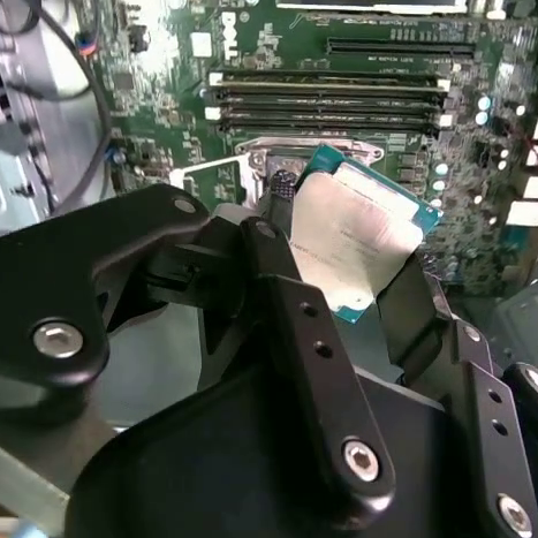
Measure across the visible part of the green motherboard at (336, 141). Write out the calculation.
Physical size ≈ 27.9 cm
Opposite edges: (113, 120), (519, 159)
Size in the image = √((519 − 113)² + (159 − 120)²) = 408 px
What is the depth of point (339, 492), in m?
0.056
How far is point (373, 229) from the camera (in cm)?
14.3
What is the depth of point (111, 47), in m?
0.285
